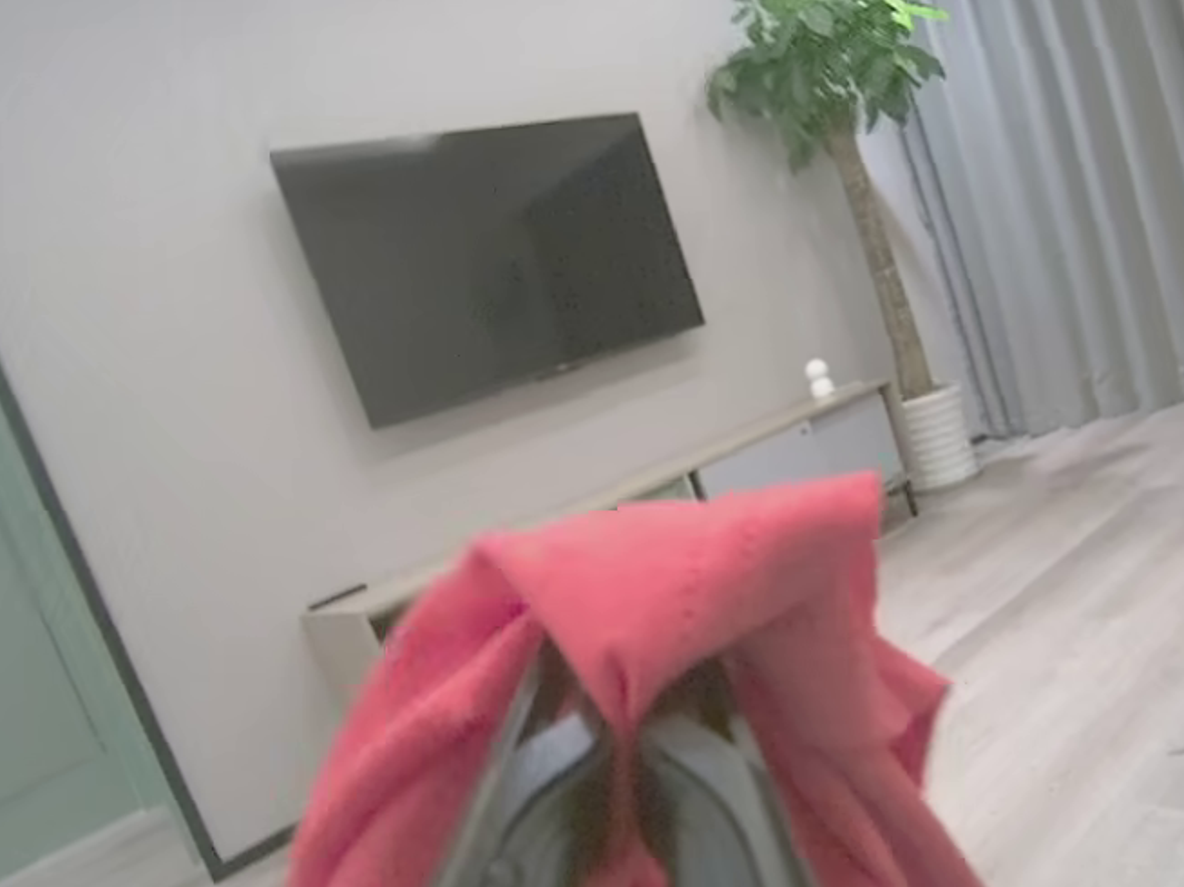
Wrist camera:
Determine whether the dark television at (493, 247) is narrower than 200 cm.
Yep.
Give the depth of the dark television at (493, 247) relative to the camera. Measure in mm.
Roughly 2454 mm.
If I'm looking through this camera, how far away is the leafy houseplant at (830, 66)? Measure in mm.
Roughly 2930 mm.
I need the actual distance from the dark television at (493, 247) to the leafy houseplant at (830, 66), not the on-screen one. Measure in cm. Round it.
Roughly 138 cm.
